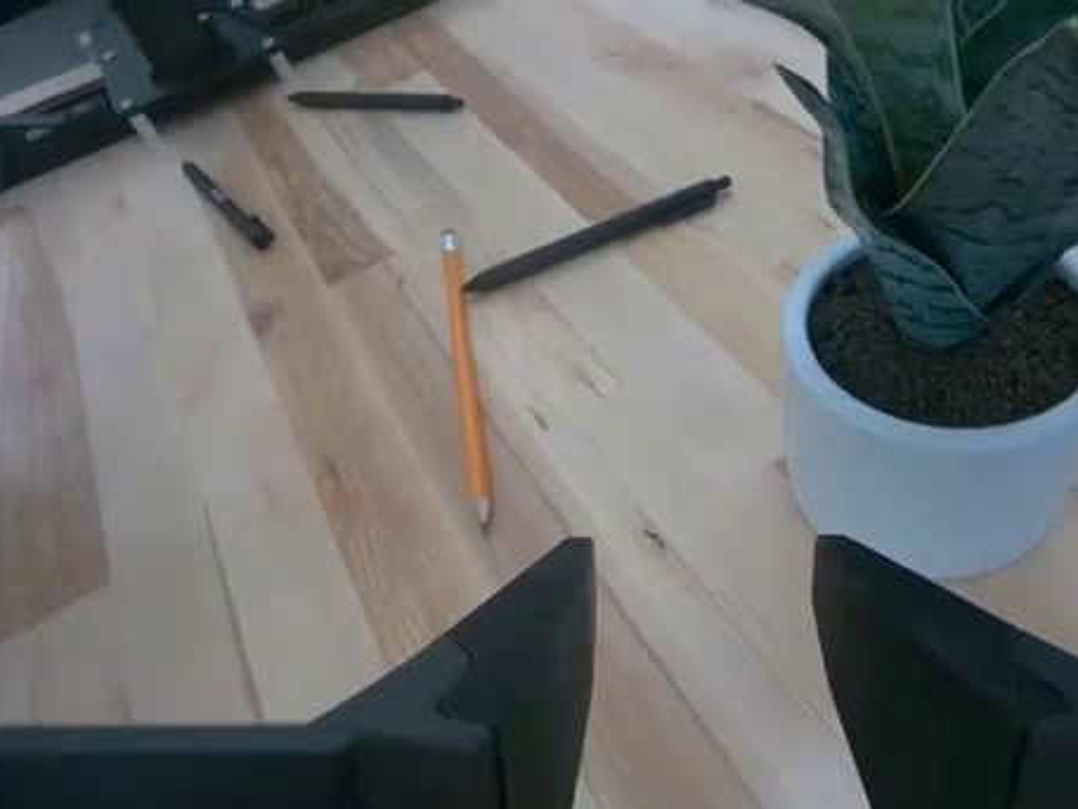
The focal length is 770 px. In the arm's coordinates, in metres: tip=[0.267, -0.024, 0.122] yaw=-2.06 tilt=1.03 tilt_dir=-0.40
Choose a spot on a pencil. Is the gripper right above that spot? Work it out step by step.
Pencil: pixel (473, 434)
Going straight down, the gripper lands at: (749, 800)
Error right in the image: about -0.101 m
Error up in the image: about 0.145 m
Image right, in the arm's axes = (cos(yaw), sin(yaw)) = (cos(-2.06), sin(-2.06)) = (-0.470, -0.883)
Image up, in the arm's axes = (-sin(yaw), cos(yaw)) = (0.883, -0.470)
Move = error right * image right + error up * image up = -0.101 * (-0.470, -0.883) + 0.145 * (0.883, -0.470) = (0.176, 0.021) m
New position = tip + move = (0.267, -0.024) + (0.176, 0.021) = (0.443, -0.003) m
Distance to move = sqrt(0.176^2 + 0.021^2) = 0.177 m
Lined up (within 0.02 m)? 0.177 >= 0.02, so no
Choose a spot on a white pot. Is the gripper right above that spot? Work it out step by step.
White pot: pixel (946, 495)
Going straight down, the gripper lands at: (749, 800)
Error right in the image: about 0.063 m
Error up in the image: about 0.065 m
Image right, in the arm's axes = (cos(yaw), sin(yaw)) = (cos(-2.06), sin(-2.06)) = (-0.470, -0.883)
Image up, in the arm's axes = (-sin(yaw), cos(yaw)) = (0.883, -0.470)
Move = error right * image right + error up * image up = 0.063 * (-0.470, -0.883) + 0.065 * (0.883, -0.470) = (0.028, -0.086) m
New position = tip + move = (0.267, -0.024) + (0.028, -0.086) = (0.295, -0.110) m
Distance to move = sqrt(0.028^2 + (-0.086)^2) = 0.090 m
Lined up (within 0.02 m)? 0.090 >= 0.02, so no
